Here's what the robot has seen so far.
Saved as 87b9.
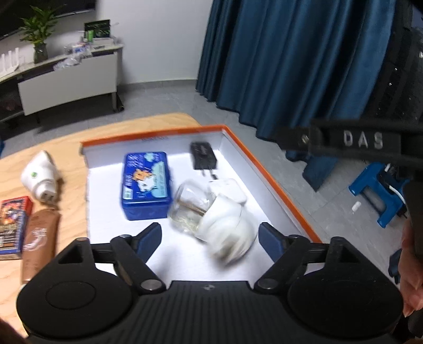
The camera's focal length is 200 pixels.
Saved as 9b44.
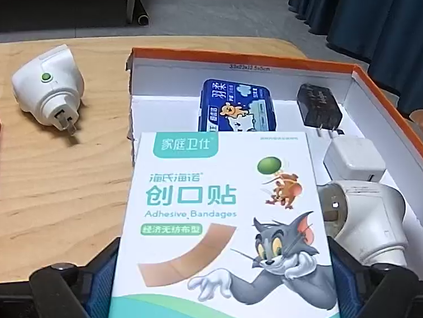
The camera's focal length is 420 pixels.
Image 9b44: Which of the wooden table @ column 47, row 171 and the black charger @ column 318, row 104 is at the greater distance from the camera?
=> the black charger
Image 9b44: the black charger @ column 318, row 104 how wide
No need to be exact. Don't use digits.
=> four centimetres
